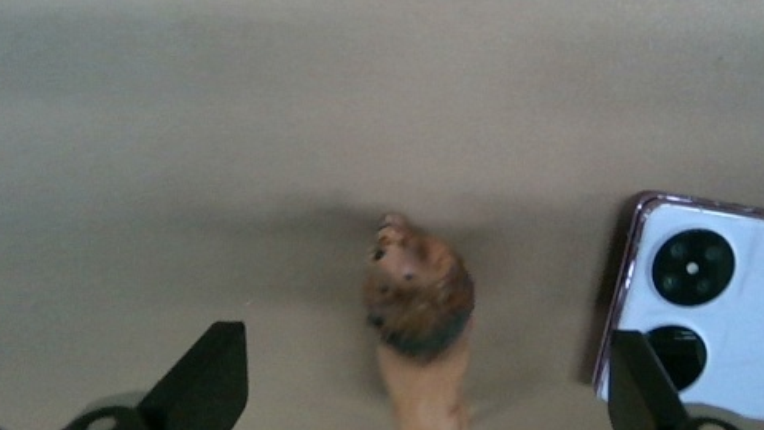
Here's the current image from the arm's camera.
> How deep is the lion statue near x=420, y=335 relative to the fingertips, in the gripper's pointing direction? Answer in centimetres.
1.9
